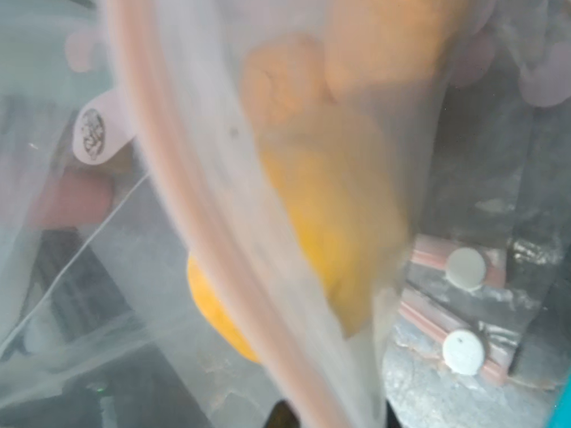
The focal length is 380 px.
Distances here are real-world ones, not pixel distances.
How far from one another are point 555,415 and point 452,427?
121 mm

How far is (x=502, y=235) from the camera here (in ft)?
0.474

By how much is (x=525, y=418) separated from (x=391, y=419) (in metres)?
0.087

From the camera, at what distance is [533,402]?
0.430 feet

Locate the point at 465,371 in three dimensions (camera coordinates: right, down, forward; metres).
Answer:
(0.074, 0.060, 0.149)

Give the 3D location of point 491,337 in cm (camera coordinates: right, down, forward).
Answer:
(8.2, 4.5, 14.3)

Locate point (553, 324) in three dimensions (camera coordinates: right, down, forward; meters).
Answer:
(0.098, 0.038, 0.129)

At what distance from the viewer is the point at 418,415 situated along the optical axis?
162mm

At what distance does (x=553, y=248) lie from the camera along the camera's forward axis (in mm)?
131

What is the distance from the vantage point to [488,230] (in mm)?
149

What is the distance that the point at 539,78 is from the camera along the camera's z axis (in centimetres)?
13.9

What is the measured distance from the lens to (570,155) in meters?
0.130

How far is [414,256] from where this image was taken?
17.0cm

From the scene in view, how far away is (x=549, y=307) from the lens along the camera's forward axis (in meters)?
0.130
